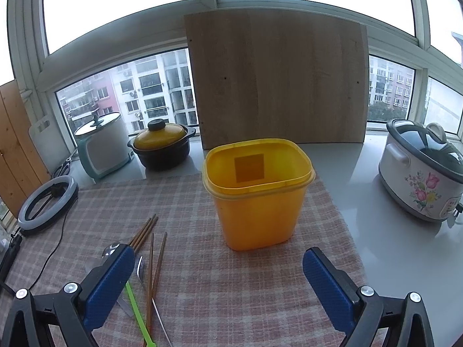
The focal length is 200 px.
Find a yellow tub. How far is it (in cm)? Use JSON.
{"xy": [265, 169], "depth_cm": 34.2}
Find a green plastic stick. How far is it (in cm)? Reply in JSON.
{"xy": [152, 346], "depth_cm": 19.5}
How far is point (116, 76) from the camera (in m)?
0.59
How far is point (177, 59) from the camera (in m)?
0.57
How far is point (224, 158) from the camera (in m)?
0.32
